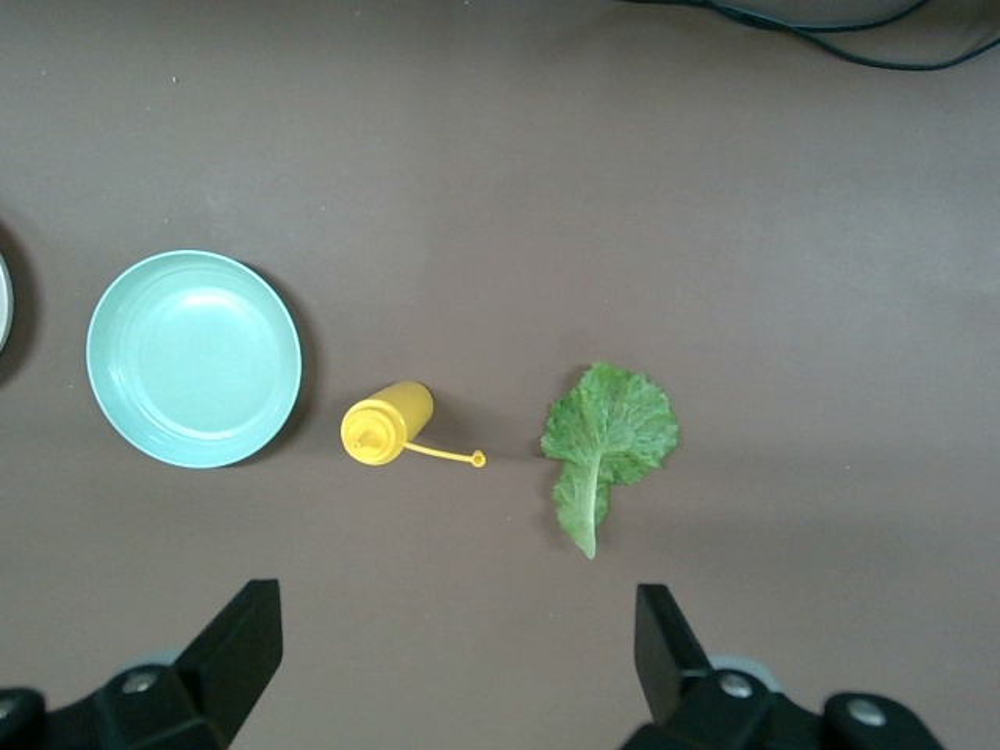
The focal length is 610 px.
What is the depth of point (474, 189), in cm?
54.8
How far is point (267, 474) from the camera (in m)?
0.583
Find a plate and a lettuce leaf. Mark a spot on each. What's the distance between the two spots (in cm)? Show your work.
Plate: pixel (192, 339), depth ≈ 56.2 cm
Lettuce leaf: pixel (613, 428), depth ≈ 54.9 cm
Offset across the image ≈ 39.8 cm
Depth offset = 56.2 − 54.9 = 1.3 cm
Straight-line distance = √(offset across the image² + depth offset²) = √(39.8² + 1.3²) = 39.8 cm
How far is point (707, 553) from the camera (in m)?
0.580
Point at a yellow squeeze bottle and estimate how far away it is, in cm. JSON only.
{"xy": [380, 425], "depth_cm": 41.9}
